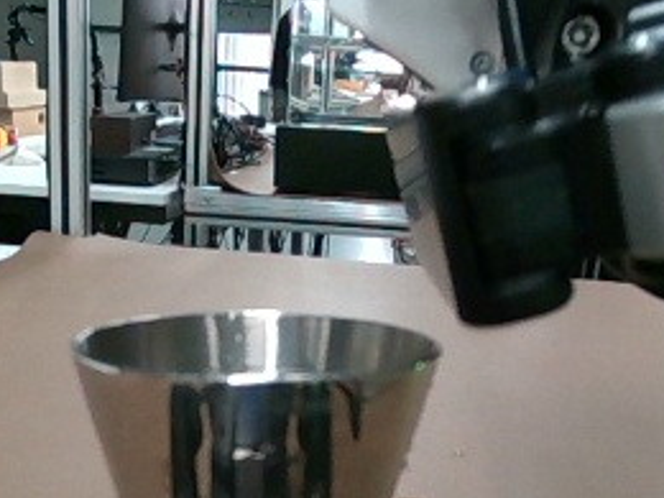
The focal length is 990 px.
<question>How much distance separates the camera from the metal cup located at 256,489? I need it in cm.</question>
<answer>Roughly 11.0 centimeters.</answer>
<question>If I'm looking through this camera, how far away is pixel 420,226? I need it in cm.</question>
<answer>Roughly 19.4 centimeters.</answer>
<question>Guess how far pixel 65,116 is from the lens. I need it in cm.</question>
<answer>Roughly 122.9 centimeters.</answer>
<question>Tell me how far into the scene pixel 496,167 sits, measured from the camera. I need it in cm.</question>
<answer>Roughly 17.0 centimeters.</answer>
